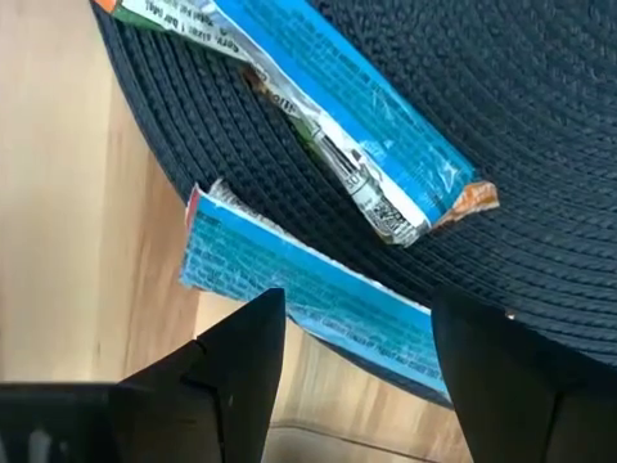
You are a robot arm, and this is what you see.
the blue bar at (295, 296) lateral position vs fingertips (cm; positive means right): -2.0
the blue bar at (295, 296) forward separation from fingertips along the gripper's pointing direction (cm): 2.9
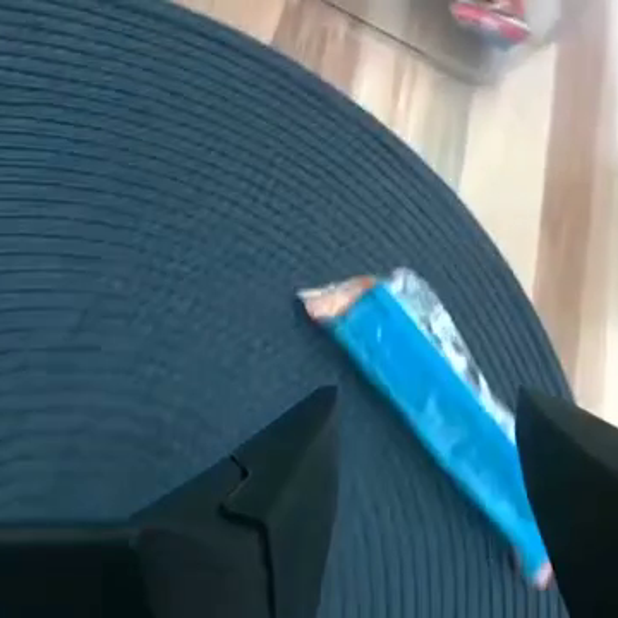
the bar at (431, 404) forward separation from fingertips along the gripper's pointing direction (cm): 6.3
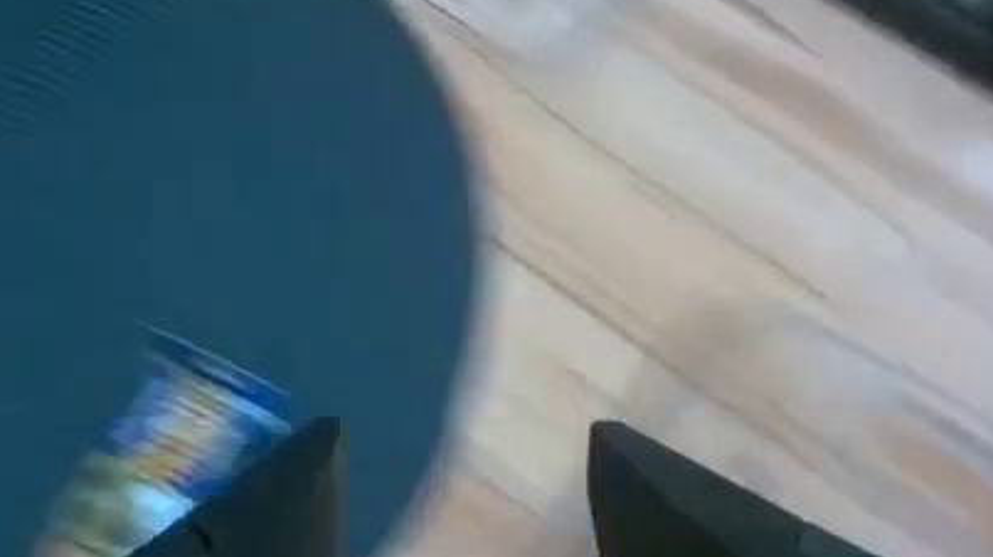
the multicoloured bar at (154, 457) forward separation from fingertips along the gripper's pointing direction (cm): 11.3
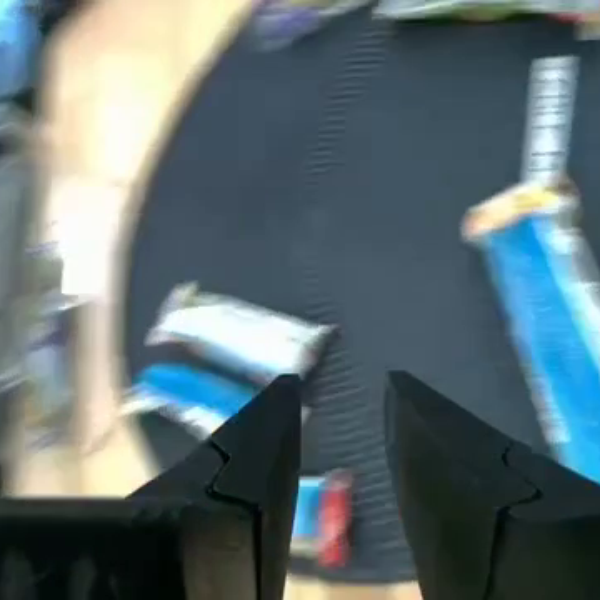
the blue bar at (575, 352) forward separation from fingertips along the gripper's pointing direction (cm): 7.7
